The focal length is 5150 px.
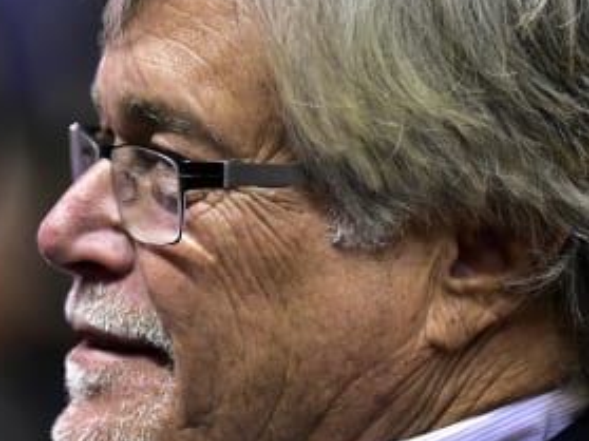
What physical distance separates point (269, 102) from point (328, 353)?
1.03ft

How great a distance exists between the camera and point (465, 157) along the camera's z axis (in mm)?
6087

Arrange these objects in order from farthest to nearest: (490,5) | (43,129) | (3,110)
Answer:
1. (3,110)
2. (43,129)
3. (490,5)

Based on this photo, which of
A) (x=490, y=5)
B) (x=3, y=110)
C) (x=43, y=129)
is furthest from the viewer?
(x=3, y=110)

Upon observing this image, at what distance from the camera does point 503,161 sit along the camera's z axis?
610 centimetres

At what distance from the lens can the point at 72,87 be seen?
1429 cm

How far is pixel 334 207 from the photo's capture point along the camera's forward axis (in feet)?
20.4

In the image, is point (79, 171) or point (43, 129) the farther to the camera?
point (43, 129)

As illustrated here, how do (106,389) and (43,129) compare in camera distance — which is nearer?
(106,389)

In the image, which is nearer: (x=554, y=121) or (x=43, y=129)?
(x=554, y=121)

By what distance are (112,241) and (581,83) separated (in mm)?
704

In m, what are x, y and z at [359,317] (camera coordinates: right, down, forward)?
(0.08, 0.12, 6.24)

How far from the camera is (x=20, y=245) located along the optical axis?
521 inches

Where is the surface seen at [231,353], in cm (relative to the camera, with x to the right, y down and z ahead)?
(-8, 16, 627)

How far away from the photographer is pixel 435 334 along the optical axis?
6.24 metres

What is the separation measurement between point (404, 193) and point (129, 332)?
0.44 m

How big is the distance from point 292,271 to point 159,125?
285 mm

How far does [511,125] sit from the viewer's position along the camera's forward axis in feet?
19.9

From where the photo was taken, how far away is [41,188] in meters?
12.5

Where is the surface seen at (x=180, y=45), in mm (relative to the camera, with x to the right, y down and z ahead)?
(-141, -217, 6362)

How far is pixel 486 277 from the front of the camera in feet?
20.6

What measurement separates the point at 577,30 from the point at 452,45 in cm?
15

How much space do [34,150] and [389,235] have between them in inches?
250
